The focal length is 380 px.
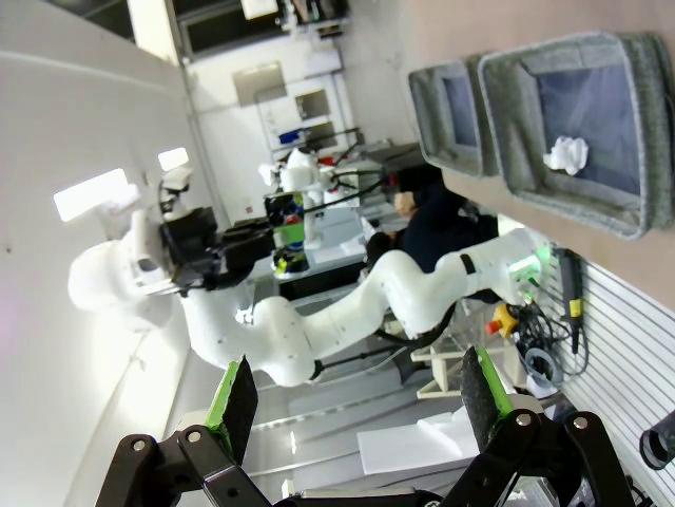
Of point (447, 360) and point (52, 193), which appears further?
point (447, 360)

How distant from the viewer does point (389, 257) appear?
0.938 meters

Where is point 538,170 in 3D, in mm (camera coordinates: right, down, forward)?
(321, -149, 539)

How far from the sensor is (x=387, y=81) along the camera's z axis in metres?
3.595

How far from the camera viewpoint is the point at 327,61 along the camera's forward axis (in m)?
5.186

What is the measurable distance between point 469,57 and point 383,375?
12.506 ft

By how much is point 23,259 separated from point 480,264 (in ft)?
6.799

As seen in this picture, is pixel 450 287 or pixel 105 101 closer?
pixel 450 287

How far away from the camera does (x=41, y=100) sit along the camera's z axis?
1.873m

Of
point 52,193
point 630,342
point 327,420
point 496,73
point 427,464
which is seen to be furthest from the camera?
point 327,420

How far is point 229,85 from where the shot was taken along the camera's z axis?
522.0 cm

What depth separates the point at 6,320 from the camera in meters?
1.315

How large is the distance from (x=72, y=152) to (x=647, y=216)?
2967 mm

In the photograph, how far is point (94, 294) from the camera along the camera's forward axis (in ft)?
1.507

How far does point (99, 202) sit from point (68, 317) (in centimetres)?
101.0

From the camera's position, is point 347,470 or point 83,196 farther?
point 347,470

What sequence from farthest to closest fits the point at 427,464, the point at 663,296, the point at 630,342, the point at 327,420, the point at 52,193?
the point at 327,420 → the point at 52,193 → the point at 427,464 → the point at 630,342 → the point at 663,296

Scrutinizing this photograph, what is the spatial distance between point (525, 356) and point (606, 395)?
33.4 cm

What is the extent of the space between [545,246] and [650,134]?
1.983 ft

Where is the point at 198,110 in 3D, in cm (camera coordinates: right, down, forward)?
(-205.8, -234.8, 530.7)

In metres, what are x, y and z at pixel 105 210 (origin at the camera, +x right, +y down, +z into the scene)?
(-1.699, -0.405, 2.512)

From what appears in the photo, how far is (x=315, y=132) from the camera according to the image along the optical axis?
5511 mm

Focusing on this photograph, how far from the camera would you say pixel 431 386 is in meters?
2.693
